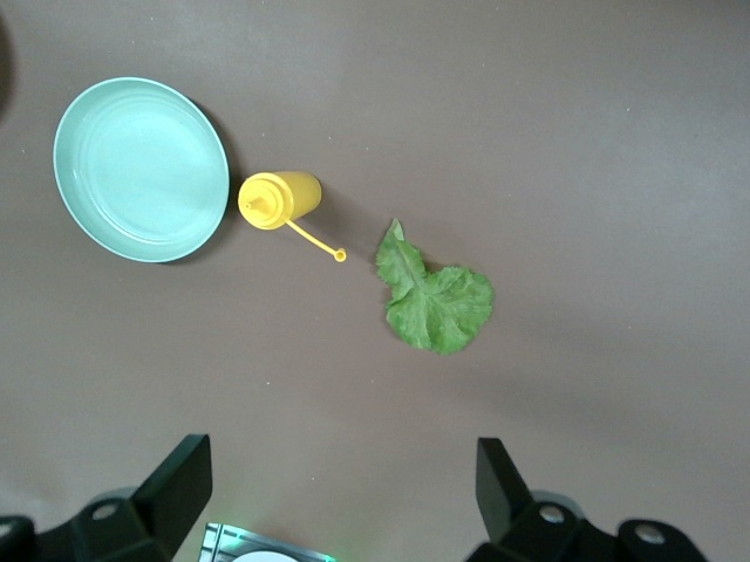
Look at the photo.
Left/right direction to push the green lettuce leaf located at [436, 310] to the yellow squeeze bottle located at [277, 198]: left.
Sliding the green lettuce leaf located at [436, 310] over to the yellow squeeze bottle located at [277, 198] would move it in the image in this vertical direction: up.
